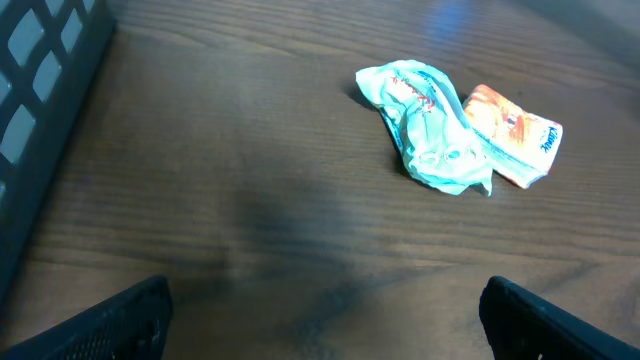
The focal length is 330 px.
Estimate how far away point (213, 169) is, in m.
0.205
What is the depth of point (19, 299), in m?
0.152
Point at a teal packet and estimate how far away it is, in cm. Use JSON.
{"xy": [407, 89], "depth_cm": 22.5}
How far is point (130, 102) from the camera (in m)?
0.218
